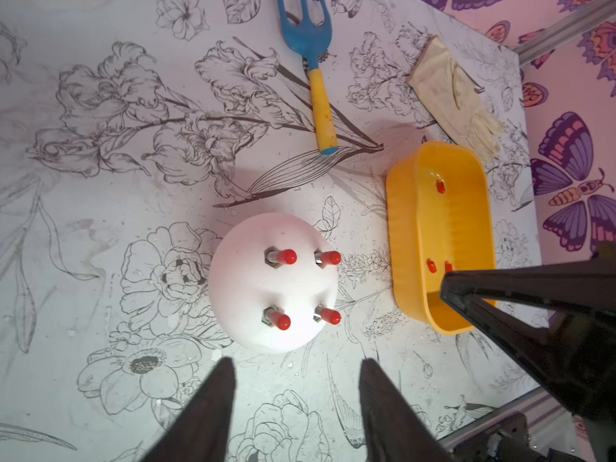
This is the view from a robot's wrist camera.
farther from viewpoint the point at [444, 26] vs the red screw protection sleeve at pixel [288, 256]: point at [444, 26]
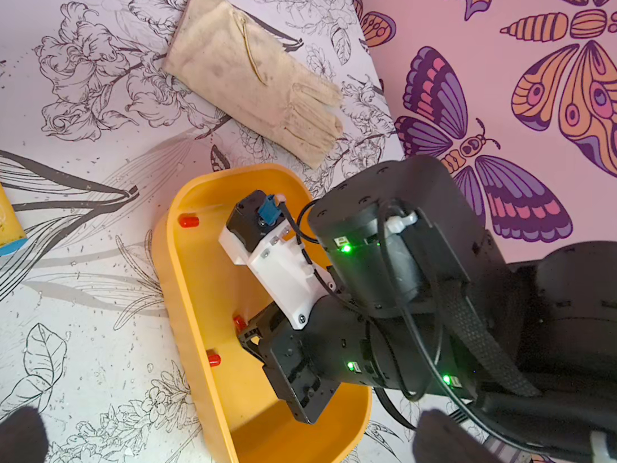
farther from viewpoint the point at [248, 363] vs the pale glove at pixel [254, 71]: pale glove at pixel [254, 71]
